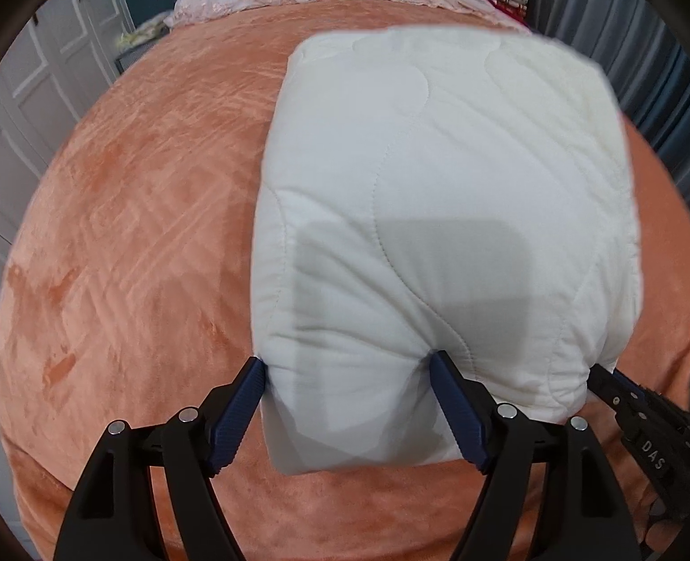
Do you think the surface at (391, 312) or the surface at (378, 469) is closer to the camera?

The surface at (391, 312) is in front.

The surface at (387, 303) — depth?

4.6 in, roughly.

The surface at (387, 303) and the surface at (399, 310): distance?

0.2 in

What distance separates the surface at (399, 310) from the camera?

It's 4.6 in away.

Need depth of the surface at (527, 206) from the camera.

That's 4.8 in.

